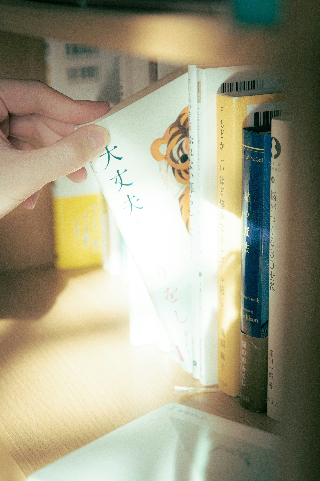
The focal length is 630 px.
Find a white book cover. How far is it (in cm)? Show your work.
Pixel: (209, 200)
Edges: (200, 380), (224, 68)
Span in pixels = sqrt((224 - 200)**2 + (380 - 68)**2) = 313 px
Real span ~ 18.7 cm
Depth = focal length * real span / span in pixels = 630 * 18.7 / 313 = 37.6 cm
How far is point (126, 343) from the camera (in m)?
0.47
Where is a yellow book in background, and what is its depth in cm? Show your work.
Pixel: (231, 216)
Edges: (224, 392), (243, 94)
Span in pixels = sqrt((243 - 224)**2 + (392 - 94)**2) = 299 px
Real span ~ 17.4 cm
Depth = focal length * real span / span in pixels = 630 * 17.4 / 299 = 36.7 cm
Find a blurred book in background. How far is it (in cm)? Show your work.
Pixel: (83, 198)
Edges: (81, 44), (87, 266)
Span in pixels = sqrt((87 - 81)**2 + (266 - 44)**2) = 222 px
Real span ~ 20.7 cm
Depth = focal length * real span / span in pixels = 630 * 20.7 / 222 = 58.7 cm
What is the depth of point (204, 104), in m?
0.36
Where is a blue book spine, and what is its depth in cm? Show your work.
Pixel: (255, 229)
Edges: (255, 336), (256, 127)
Span in pixels = sqrt((256 - 255)**2 + (336 - 127)**2) = 209 px
Real span ~ 11.7 cm
Depth = focal length * real span / span in pixels = 630 * 11.7 / 209 = 35.3 cm
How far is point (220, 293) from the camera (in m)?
0.39
